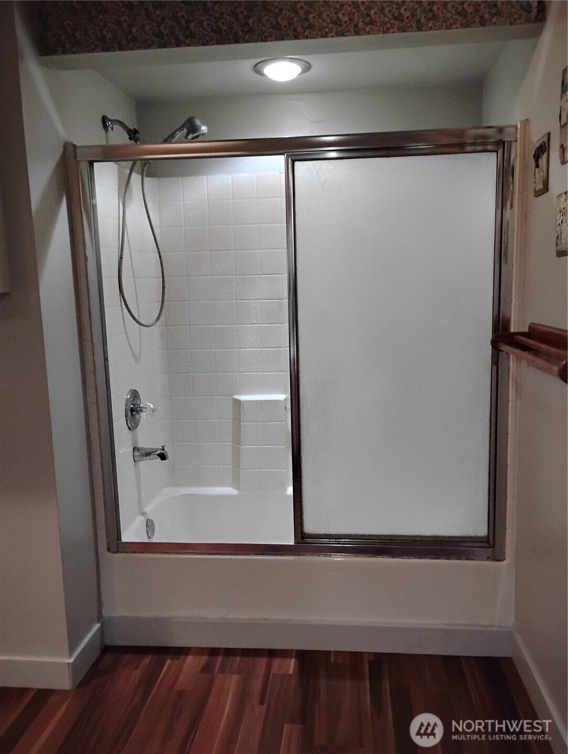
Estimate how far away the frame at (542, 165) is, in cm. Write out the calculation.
Opposite edges: (541, 136), (540, 196)
True size ≈ 17.5 cm
Apparent size = √((541 - 540)² + (196 - 136)²) = 60 px
Focal length ≈ 610 px
Depth = focal length · true size / apparent size = 610 · 17.5 / 60 = 177.9 cm
